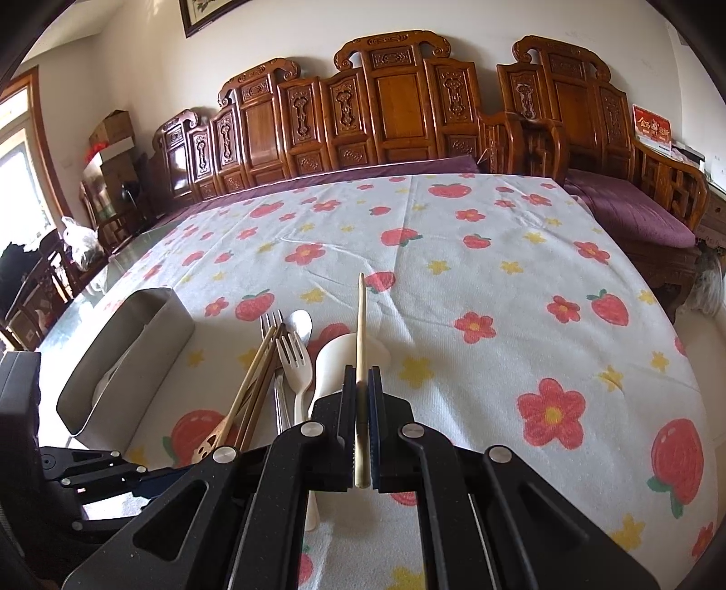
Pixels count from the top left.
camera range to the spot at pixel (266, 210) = 556 millimeters.
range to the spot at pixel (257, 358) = 220 millimeters.
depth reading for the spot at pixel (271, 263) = 368 millimeters.
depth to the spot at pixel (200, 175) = 1364 millimeters.
